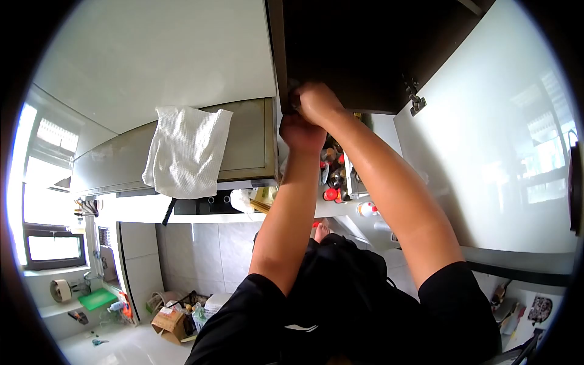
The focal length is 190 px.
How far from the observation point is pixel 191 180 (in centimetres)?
29.7

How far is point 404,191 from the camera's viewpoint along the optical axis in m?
0.25

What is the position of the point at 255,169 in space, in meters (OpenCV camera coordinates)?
(-0.072, -0.033, 0.311)

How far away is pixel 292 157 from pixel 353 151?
0.14 m

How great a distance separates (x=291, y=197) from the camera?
368 millimetres

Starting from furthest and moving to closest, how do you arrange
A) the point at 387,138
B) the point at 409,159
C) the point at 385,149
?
1. the point at 387,138
2. the point at 409,159
3. the point at 385,149

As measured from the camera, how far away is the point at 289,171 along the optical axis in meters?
0.39

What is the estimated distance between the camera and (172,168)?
0.30m

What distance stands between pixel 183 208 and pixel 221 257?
81.5 centimetres

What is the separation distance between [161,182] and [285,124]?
11.74 inches

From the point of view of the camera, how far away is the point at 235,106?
0.32m

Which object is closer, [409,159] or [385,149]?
[385,149]

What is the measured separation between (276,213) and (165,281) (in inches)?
77.64

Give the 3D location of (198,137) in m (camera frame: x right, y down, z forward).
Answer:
(-0.188, -0.096, 0.307)

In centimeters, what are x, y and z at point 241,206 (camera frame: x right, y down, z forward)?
(-31.5, 9.7, 99.8)

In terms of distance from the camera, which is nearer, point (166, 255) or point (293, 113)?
point (293, 113)

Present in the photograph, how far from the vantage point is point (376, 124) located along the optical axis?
0.64 metres

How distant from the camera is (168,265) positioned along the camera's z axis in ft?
5.05

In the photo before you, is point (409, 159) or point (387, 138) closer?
point (409, 159)

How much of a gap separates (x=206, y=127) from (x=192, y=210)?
3.466 feet

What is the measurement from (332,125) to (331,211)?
2.721 feet

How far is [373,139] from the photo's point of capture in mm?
284

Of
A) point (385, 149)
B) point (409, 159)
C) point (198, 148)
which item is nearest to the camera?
point (385, 149)
